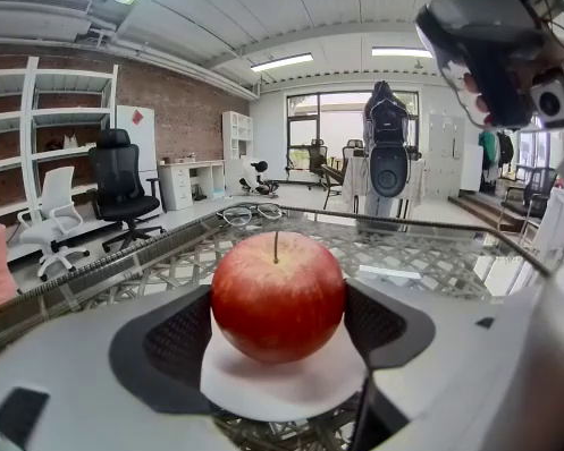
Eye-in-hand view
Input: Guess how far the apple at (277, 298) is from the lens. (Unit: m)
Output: Close to 0.102m.
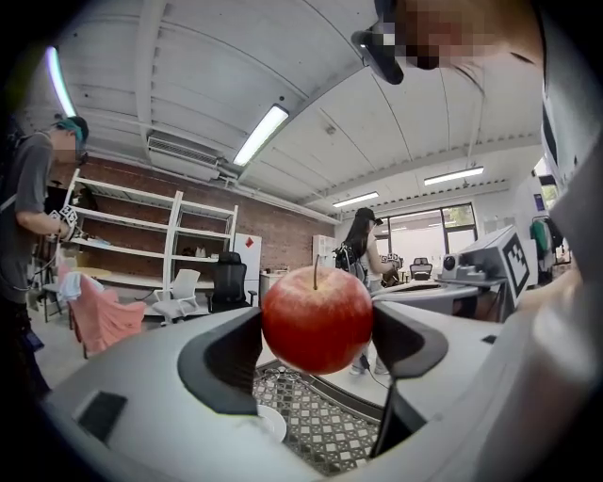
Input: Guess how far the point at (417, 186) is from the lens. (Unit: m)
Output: Close to 2.670m.
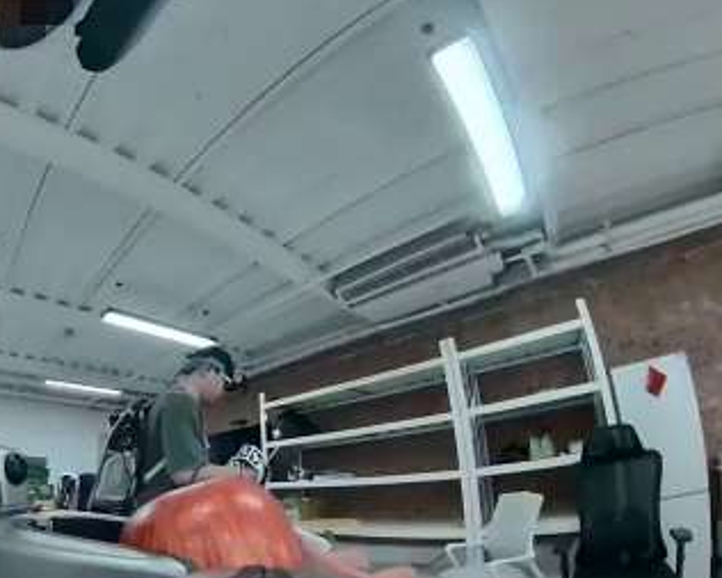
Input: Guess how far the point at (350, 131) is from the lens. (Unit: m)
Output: Close to 1.767m.
